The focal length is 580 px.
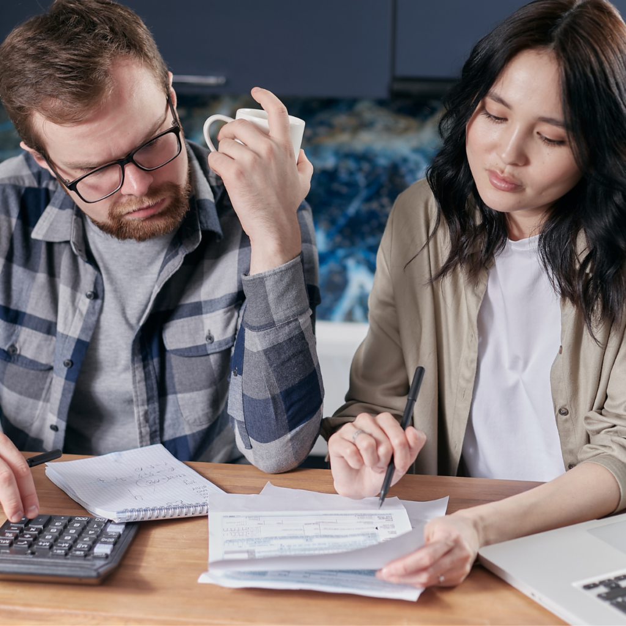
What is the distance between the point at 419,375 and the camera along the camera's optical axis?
0.78 m

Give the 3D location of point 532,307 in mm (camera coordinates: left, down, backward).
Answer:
(-408, -11, -1079)

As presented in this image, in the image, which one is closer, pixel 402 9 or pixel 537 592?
pixel 537 592

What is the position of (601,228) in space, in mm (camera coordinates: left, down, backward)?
(-475, -138, -953)

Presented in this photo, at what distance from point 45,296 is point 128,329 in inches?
7.3

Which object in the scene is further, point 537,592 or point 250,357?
point 250,357

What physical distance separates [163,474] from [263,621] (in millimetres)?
356

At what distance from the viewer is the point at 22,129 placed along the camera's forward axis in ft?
3.54

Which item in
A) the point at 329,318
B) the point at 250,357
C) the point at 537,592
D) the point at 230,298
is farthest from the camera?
the point at 329,318

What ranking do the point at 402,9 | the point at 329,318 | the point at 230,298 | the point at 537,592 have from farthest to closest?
the point at 329,318 > the point at 402,9 > the point at 230,298 > the point at 537,592

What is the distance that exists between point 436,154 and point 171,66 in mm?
1230

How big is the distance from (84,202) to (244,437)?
1.73 ft

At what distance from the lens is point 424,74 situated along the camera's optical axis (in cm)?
196

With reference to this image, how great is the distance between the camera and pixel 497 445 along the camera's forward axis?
1104mm

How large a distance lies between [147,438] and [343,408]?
413mm

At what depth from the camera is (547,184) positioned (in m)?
0.90

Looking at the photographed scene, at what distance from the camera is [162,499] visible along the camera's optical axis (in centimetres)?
79

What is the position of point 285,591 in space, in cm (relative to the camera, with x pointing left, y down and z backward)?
(3, 30, -62)

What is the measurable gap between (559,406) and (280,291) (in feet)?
1.76

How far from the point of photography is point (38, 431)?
121 cm

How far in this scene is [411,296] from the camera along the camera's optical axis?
111 centimetres

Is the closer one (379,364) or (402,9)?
(379,364)

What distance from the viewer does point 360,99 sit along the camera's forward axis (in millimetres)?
2414
